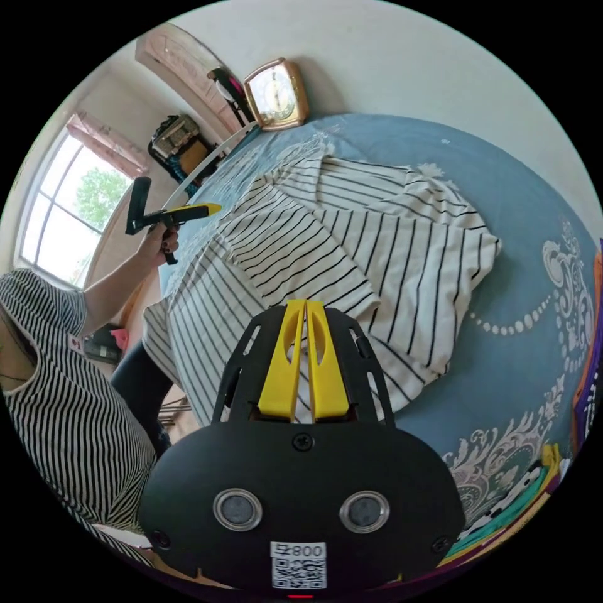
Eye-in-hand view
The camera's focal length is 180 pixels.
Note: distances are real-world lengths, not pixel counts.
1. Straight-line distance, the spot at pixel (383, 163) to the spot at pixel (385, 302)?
It comes to 47.3 cm.
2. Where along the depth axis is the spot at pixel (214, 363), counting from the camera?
Looks like 43.8 cm.
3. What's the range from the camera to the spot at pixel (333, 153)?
I'd say 53.2 cm.
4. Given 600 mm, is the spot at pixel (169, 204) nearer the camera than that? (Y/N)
N
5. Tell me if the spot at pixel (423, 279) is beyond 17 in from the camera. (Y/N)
N
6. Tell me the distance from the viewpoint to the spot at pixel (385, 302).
The depth is 30.1 cm.
